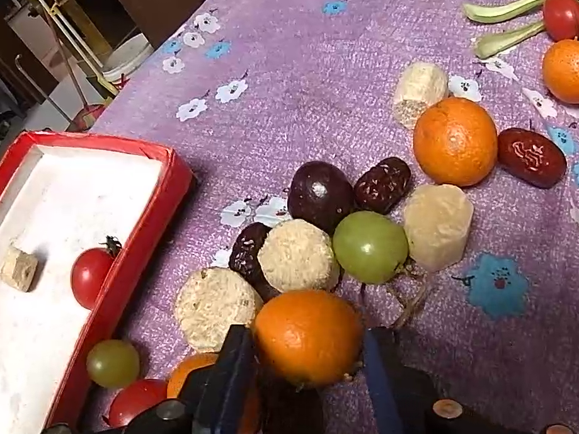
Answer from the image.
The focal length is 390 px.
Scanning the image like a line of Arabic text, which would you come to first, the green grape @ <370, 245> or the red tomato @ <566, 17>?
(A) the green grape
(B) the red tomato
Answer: (B) the red tomato
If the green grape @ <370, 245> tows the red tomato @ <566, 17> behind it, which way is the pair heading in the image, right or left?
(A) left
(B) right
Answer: (A) left
